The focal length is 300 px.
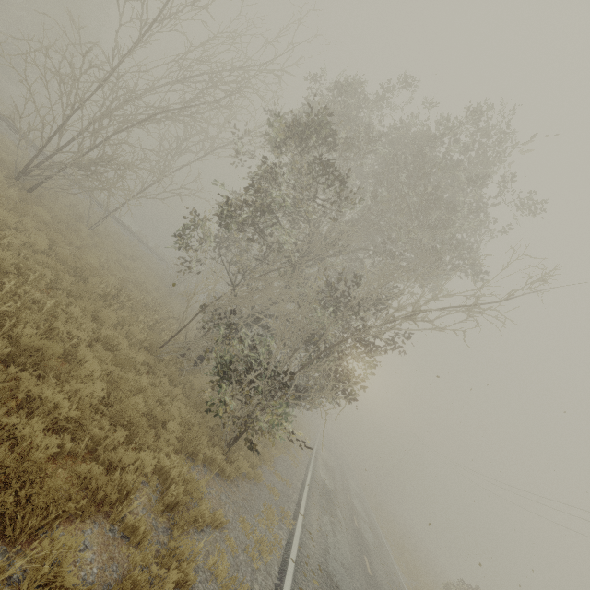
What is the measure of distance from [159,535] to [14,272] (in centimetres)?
627

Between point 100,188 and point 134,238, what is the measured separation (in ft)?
66.0

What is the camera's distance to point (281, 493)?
1130 centimetres

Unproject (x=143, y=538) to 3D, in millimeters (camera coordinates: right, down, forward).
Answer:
(-2297, 3694, 4469)

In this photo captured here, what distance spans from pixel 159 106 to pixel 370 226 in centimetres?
1214

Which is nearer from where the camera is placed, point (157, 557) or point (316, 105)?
point (157, 557)

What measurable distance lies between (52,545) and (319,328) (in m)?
8.69

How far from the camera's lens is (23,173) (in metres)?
12.5

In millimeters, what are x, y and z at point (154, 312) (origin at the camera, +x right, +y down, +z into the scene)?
(-6690, 812, 14039)

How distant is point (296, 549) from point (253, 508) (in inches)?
63.3

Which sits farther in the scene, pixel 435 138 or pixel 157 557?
pixel 435 138

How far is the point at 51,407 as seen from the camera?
15.5 feet

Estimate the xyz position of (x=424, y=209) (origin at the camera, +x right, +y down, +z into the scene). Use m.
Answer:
(5.30, -3.49, 12.06)

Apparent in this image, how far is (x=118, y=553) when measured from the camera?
408cm

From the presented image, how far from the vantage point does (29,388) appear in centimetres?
456

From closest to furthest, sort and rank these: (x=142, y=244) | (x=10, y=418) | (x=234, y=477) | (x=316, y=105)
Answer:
(x=10, y=418) < (x=234, y=477) < (x=316, y=105) < (x=142, y=244)

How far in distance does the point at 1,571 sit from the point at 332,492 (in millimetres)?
18699

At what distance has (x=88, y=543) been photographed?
3852mm

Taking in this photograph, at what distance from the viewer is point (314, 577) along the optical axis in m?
7.84

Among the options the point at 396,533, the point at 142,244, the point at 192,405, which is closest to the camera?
the point at 192,405

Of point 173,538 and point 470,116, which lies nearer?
point 173,538
